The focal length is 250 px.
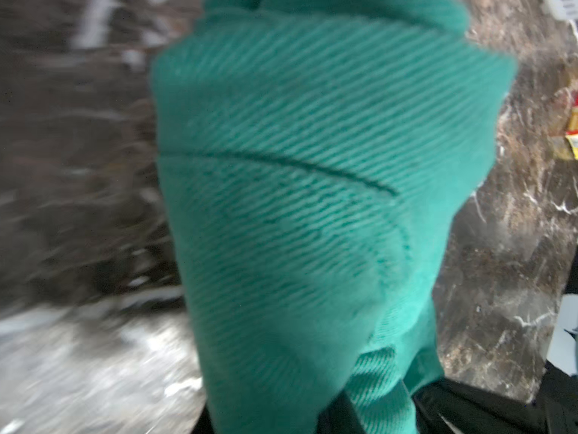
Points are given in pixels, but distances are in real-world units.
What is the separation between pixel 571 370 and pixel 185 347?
0.710 meters

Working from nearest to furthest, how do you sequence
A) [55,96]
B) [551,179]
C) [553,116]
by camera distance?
[55,96]
[553,116]
[551,179]

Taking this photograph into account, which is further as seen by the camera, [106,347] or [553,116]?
[553,116]

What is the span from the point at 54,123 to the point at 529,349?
1.939ft

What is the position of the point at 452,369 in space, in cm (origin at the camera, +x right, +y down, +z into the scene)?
(17.1, 14.9, 26.8)

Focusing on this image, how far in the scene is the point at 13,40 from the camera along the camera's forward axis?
0.255ft

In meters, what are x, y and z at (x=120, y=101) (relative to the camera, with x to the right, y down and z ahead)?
(-0.063, -0.041, 0.094)

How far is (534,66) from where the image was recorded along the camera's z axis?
0.265 metres

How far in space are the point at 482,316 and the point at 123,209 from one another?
36.0 centimetres

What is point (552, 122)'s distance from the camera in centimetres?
31.2

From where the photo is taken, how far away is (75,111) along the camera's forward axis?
0.088 meters

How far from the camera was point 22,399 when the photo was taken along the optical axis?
0.091 meters

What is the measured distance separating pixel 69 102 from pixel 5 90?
0.016m

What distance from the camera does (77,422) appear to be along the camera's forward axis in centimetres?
10.1

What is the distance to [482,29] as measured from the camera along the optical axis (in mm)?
208

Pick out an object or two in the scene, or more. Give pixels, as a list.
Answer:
- pants (311, 182)

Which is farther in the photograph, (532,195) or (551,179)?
(551,179)

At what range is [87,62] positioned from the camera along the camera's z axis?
0.087 m
